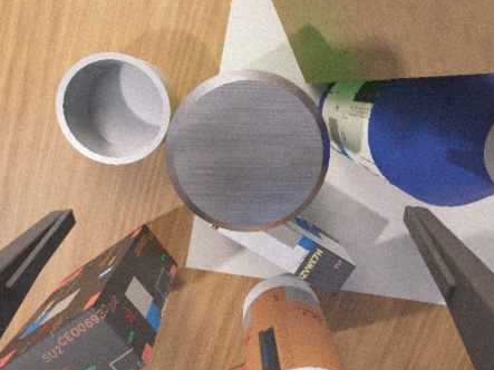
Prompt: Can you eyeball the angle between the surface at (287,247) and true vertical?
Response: 90 degrees

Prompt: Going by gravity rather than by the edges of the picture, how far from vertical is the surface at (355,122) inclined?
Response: 0 degrees

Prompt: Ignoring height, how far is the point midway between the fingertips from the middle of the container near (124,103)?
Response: 74 millimetres

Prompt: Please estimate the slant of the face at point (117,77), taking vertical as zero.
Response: 90 degrees

